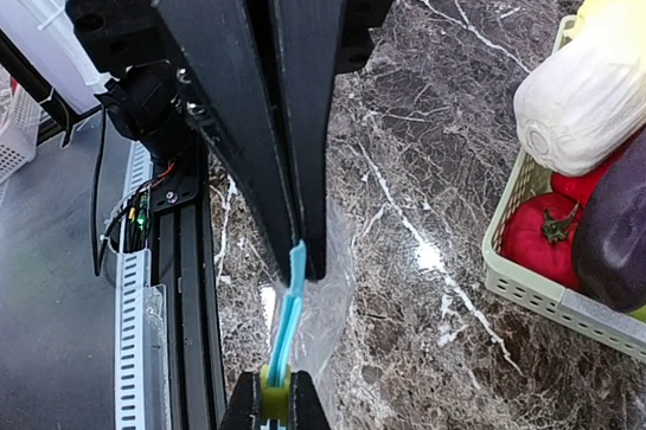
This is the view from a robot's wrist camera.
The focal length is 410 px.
Please state the horizontal and vertical adjustment that aligns the gripper's axis with the pale cabbage near (593, 94). 0.195 metres right, 0.054 metres up
How far ahead, along the approach direction, is the pale basket near (545, 295) from the gripper fingers? ~0.093 metres
Does the end effector have to travel left to line up with the pale basket near (545, 295)? no
Determine whether the yellow-green slider near (275, 399) or the eggplant near (622, 219) is closer to the gripper's fingertip. the yellow-green slider
